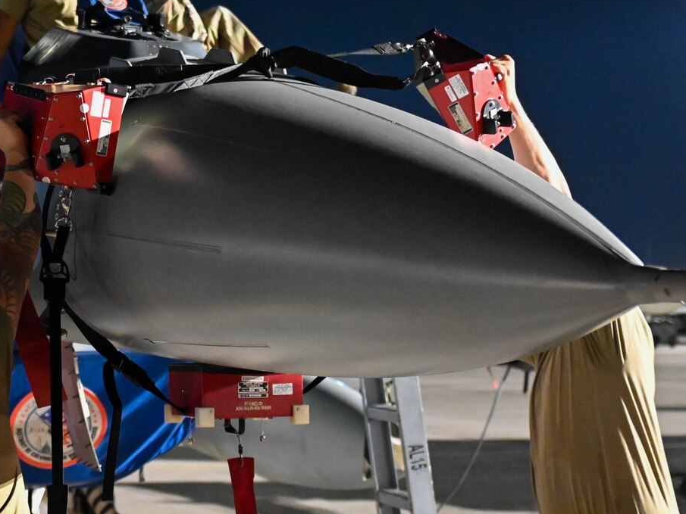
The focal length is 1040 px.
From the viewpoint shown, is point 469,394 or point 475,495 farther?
point 469,394

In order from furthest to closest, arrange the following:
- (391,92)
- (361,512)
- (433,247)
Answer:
(361,512) > (391,92) > (433,247)

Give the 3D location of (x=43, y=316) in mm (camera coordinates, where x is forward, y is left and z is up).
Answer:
(2232, 657, -129)

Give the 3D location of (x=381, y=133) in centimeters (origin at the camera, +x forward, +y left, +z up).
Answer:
(166, -6, 19)

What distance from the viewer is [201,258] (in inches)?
66.4

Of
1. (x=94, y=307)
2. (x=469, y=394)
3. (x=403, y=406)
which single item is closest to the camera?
(x=94, y=307)

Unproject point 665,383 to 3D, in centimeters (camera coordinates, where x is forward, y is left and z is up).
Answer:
(2484, -721, -288)

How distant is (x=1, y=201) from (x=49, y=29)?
103 cm

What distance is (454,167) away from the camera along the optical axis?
62.8 inches

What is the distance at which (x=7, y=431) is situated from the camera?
2.28m

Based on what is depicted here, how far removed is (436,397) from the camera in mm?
22774

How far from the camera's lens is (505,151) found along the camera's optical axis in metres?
4.86

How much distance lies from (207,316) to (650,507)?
4.97 feet

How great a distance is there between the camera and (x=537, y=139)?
108 inches

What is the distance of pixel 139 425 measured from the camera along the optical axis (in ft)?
13.1

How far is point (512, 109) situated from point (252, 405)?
965 millimetres

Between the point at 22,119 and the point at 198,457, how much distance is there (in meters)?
11.8

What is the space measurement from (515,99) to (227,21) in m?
1.03

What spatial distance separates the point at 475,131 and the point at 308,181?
1018 millimetres

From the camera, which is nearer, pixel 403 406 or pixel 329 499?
pixel 403 406

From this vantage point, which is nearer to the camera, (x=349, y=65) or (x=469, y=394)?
(x=349, y=65)

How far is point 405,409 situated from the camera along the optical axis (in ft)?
12.0

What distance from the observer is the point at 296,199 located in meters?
1.61
